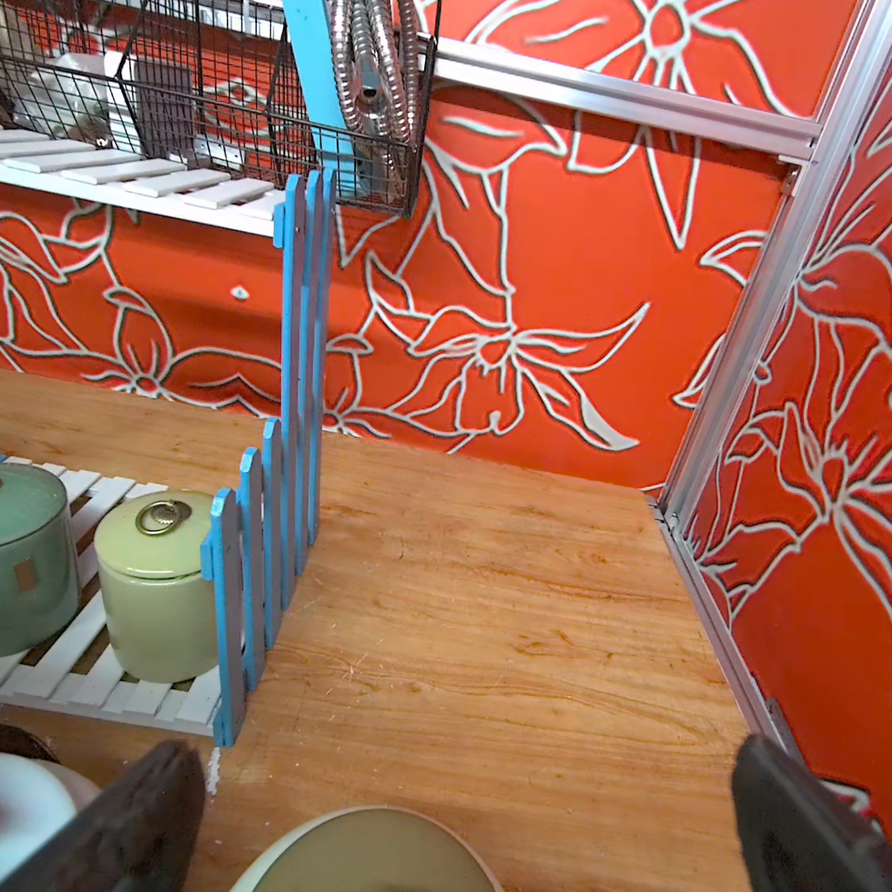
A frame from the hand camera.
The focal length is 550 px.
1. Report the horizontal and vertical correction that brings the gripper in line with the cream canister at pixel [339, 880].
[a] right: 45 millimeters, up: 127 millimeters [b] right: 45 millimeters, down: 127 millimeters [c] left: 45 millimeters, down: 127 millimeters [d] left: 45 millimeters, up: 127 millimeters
[c] left: 45 millimeters, down: 127 millimeters
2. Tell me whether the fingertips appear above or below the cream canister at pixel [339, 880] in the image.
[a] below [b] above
[b] above
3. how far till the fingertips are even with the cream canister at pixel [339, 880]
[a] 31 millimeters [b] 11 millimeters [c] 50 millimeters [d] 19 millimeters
[c] 50 millimeters
